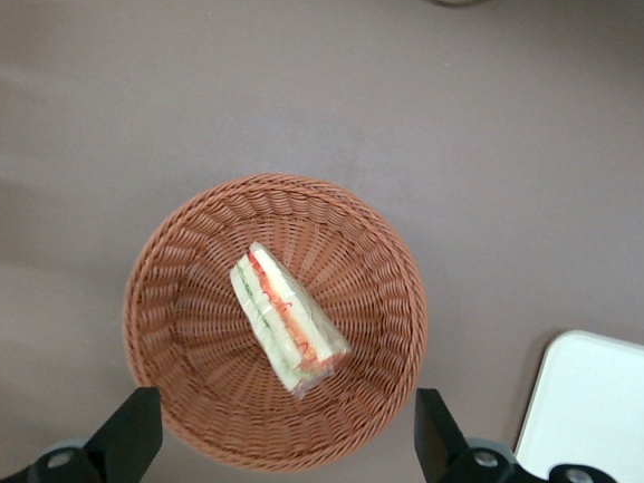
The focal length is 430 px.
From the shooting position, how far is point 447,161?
1.538 ft

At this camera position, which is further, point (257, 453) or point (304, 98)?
point (304, 98)

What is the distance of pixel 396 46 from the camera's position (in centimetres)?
46.2

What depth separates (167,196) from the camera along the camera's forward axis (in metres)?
0.46

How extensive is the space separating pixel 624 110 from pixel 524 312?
0.806 feet

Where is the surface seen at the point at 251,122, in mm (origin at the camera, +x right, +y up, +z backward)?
(-74, 125, -460)

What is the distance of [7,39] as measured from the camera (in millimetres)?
448

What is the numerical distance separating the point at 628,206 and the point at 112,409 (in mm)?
614

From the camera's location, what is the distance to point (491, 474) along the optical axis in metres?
0.10

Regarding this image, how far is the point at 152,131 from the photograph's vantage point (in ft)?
1.50

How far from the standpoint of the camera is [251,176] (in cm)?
40.6

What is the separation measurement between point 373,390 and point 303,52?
360 mm

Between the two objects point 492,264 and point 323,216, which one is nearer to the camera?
point 323,216

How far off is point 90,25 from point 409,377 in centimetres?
48.1

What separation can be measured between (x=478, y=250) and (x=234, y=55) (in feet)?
1.09

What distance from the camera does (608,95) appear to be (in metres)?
0.47

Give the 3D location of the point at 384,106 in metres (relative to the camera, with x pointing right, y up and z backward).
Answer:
(0.066, 0.143, -0.464)

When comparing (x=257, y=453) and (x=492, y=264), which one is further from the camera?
(x=492, y=264)

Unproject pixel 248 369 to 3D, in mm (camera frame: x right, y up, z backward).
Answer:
(-79, -137, -457)

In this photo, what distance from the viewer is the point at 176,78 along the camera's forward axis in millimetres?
455

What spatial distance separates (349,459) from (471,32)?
48.4cm
